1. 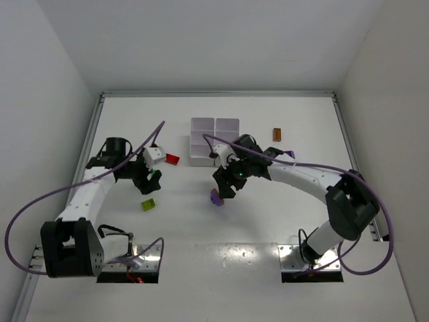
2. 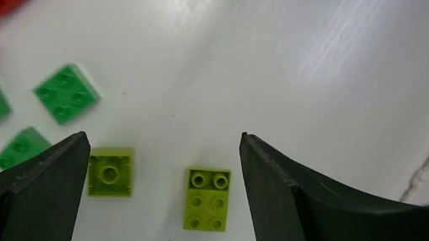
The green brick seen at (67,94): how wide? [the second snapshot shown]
3.4 cm
